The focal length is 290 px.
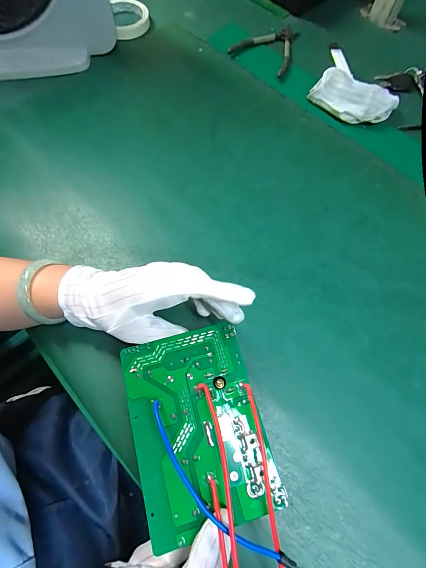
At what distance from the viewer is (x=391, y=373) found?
325 mm

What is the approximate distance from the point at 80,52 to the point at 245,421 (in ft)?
1.968

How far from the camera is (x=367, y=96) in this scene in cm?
44.3

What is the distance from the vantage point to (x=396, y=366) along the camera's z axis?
1.076 ft

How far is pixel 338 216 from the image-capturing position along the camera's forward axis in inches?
15.82

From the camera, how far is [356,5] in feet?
1.892

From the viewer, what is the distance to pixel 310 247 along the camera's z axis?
38.2 cm

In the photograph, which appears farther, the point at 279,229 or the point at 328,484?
the point at 279,229

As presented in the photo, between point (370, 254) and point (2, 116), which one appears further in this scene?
point (2, 116)

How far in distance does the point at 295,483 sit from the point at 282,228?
0.967ft

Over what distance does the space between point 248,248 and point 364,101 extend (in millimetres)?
305

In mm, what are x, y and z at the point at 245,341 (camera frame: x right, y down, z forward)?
(37, 67, 336)

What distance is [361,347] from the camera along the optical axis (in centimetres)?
33.3

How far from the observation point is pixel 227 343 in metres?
0.281

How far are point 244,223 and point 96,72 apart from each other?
0.376m

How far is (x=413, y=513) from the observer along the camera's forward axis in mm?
280

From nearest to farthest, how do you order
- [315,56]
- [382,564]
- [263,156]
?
1. [382,564]
2. [263,156]
3. [315,56]

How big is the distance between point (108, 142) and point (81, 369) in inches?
13.19

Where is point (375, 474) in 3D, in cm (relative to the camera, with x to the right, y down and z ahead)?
(16.4, 19.2, 29.0)

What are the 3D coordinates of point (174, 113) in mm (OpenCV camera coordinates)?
(-61, -276, 464)

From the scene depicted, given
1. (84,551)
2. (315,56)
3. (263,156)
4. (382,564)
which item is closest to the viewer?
(382,564)

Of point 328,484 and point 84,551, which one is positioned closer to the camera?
point 328,484

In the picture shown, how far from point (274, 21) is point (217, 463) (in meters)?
0.734
